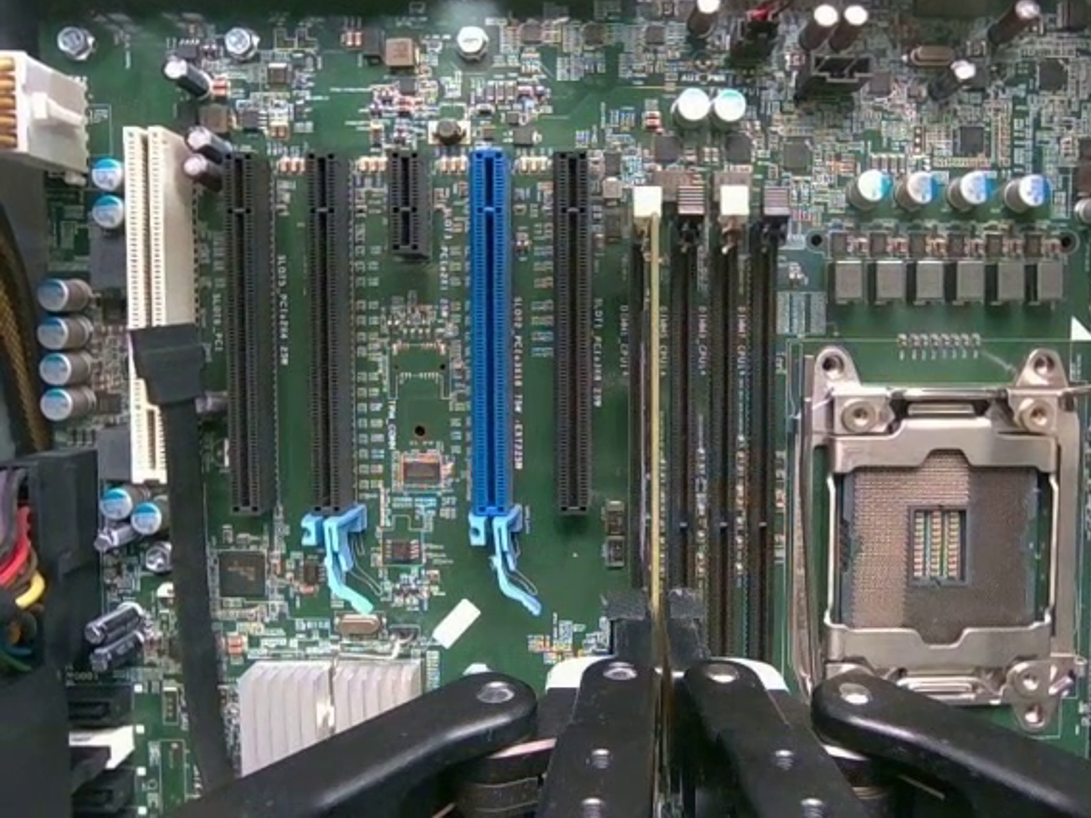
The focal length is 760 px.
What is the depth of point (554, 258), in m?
0.19
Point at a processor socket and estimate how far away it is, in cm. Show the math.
Position in the image: (944, 532)
Edge pixels: (791, 536), (1076, 542)
Apparent span = sqrt((1076 - 791)**2 + (542 - 536)**2) = 285 px
Actual span ~ 7.6 cm
Distance from the camera = focal length * actual span / apparent span = 760 * 7.6 / 285 = 20.3 cm
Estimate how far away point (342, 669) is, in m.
0.19
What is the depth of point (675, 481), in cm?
19.5
